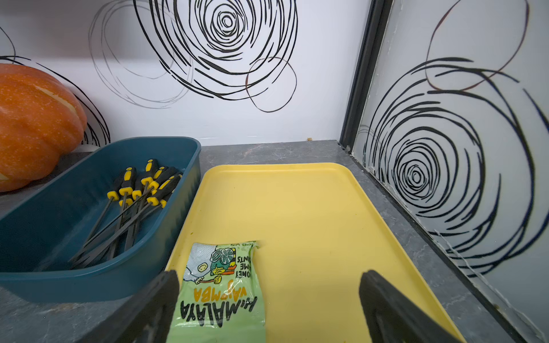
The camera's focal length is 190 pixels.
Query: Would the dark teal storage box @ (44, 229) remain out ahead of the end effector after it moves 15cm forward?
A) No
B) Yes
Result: A
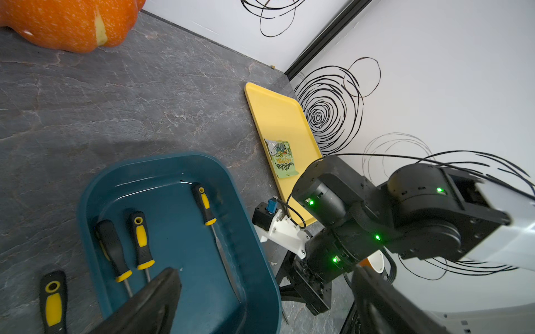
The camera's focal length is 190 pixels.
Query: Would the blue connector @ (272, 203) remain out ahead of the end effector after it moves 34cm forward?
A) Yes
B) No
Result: B
